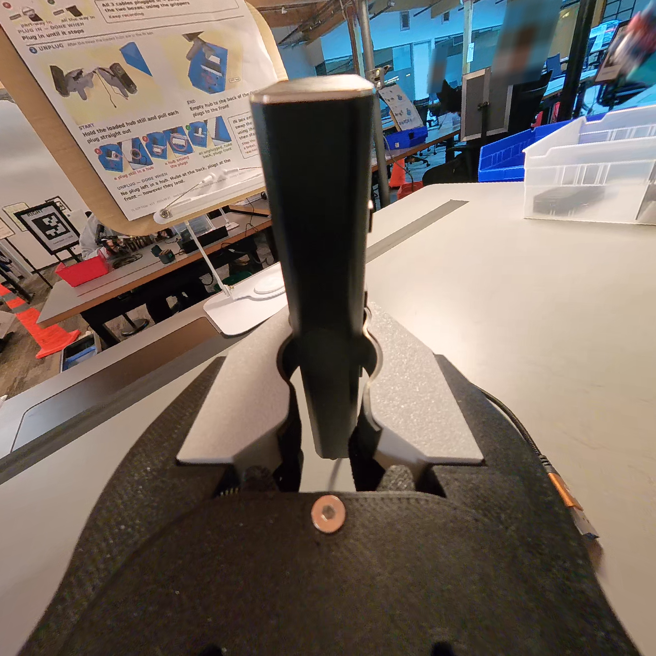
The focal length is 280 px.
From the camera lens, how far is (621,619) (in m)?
0.123

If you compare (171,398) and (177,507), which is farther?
(171,398)

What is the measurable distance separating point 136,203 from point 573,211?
0.620m

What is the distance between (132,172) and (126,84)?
0.099 m

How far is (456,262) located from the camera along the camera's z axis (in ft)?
1.313

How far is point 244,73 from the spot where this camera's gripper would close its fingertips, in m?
0.439

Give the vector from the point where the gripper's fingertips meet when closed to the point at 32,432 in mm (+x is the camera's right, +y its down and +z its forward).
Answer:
(-355, 141, 178)

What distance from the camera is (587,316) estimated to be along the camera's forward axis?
0.264 m

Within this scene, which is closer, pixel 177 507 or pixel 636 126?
pixel 177 507

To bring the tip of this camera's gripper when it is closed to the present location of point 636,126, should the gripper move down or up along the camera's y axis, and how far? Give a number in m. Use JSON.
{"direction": "up", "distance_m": 0.304}

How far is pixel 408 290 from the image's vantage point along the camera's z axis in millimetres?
373

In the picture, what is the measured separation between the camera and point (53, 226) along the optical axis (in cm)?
203.2

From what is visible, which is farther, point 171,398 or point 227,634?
point 171,398

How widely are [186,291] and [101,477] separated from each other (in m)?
1.894

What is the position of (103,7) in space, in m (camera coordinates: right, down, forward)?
(-0.267, -0.381, 0.327)

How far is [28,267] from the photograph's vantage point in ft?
15.823

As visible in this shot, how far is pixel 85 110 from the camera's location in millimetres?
328

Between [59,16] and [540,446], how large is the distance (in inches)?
24.94

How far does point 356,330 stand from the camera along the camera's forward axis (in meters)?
0.090

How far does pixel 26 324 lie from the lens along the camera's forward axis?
2.474 meters

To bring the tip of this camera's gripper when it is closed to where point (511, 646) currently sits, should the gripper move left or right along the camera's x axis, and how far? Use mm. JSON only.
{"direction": "right", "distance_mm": 25}

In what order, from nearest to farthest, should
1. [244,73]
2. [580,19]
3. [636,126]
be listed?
[244,73] → [636,126] → [580,19]

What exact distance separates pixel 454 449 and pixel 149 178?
1.539 ft

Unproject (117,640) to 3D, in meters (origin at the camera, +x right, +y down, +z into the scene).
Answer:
(-0.029, 0.043, 0.038)

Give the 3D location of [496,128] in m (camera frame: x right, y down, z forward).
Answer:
(0.950, -1.123, 1.547)

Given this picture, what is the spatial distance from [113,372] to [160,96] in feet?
1.233

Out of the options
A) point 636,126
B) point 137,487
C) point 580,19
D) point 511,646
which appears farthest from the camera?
point 580,19
